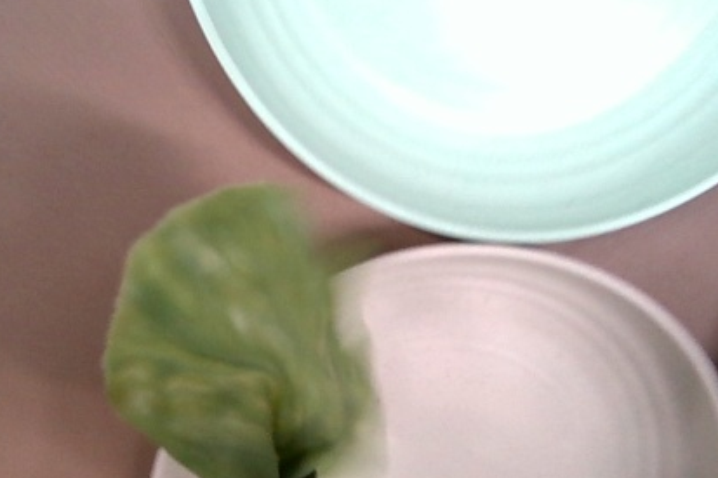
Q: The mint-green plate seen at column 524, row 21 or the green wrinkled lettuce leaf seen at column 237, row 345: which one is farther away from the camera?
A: The mint-green plate.
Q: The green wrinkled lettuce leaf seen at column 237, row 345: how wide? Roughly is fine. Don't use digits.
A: Six centimetres.
